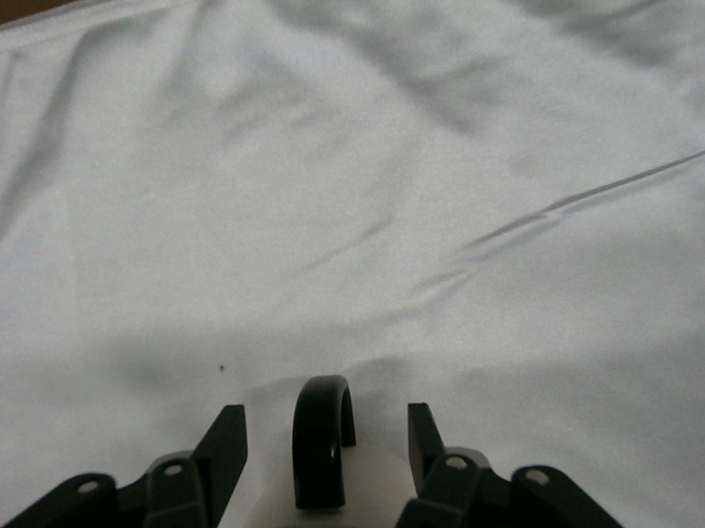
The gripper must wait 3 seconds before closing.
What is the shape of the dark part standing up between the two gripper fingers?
It is a curved, arched loop.
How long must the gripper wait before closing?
It must wait 3 seconds before closing.
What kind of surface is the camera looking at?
It is looking at a surface covered by a wrinkled fabric sheet.
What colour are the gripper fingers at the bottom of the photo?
The gripper fingers are black.
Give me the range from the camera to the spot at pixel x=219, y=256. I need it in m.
0.212
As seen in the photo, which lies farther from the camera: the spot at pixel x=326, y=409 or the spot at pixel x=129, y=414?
spot at pixel x=129, y=414
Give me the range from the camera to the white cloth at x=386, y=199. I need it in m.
0.208
